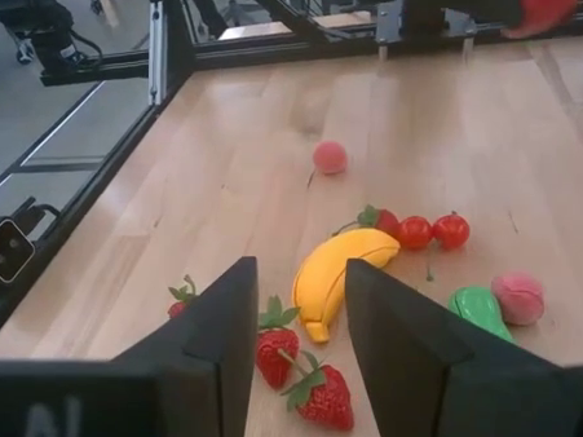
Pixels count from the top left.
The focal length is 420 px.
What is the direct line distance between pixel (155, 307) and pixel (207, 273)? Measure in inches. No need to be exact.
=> Around 2 in.
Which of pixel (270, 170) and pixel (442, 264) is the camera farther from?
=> Pixel (270, 170).
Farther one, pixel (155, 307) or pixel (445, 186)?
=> Pixel (445, 186).
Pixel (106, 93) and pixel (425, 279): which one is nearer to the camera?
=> Pixel (425, 279).
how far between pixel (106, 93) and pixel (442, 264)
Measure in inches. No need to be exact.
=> Around 120 in.
